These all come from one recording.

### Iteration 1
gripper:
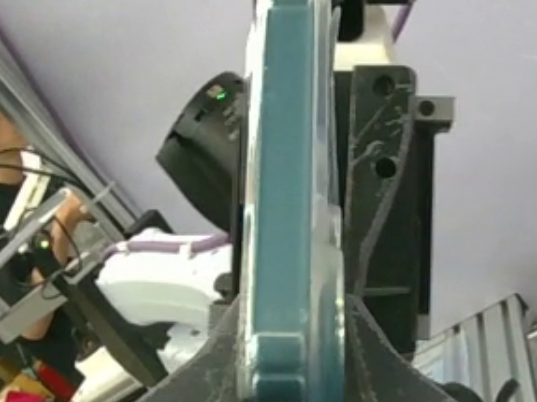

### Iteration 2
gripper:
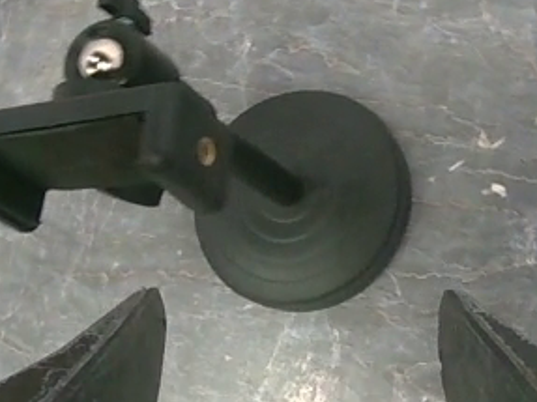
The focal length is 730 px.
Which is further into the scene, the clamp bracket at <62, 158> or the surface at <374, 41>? The surface at <374, 41> is farther.
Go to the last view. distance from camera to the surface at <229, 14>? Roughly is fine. The depth is 419 millimetres.
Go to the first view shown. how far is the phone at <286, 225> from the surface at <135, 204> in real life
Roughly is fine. Roughly 714 millimetres.
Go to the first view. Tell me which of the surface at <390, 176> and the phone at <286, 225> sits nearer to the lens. Looks like the phone at <286, 225>.
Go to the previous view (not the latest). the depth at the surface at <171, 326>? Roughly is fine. I'd estimate 560 millimetres.
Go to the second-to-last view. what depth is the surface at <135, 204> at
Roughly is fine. I'd say 801 millimetres.
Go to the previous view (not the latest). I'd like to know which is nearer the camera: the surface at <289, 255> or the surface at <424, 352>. The surface at <289, 255> is closer to the camera.
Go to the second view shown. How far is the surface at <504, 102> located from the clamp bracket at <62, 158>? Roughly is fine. 222 millimetres or so.
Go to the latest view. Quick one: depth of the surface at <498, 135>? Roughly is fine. Estimated at 342 millimetres.
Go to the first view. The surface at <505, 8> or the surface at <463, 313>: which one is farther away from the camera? The surface at <463, 313> is further.
